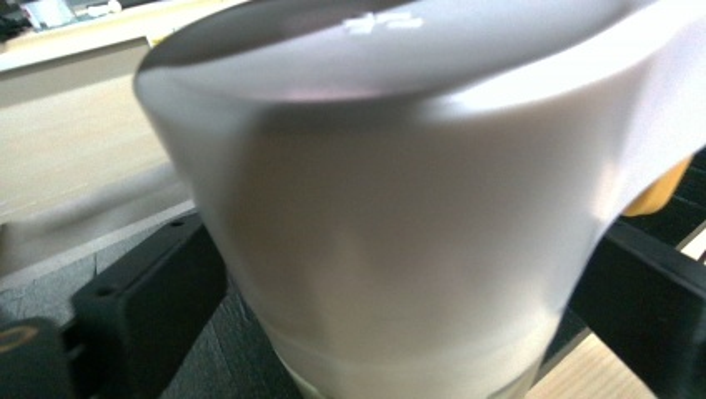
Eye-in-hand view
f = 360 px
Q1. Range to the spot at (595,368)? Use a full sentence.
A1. In camera coordinates, the spot at (595,368) has a depth of 23.3 cm.

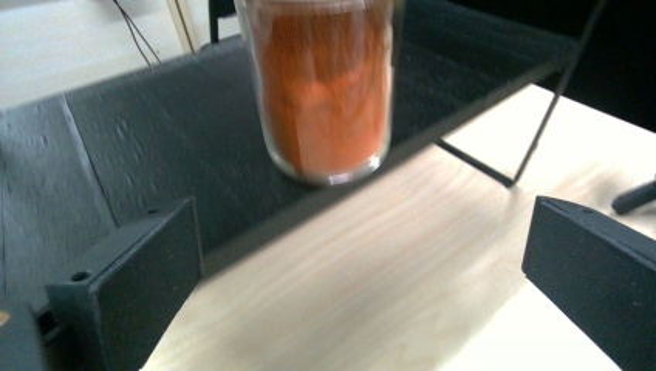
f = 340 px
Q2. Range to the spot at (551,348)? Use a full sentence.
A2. In camera coordinates, the spot at (551,348) has a depth of 22.1 cm.

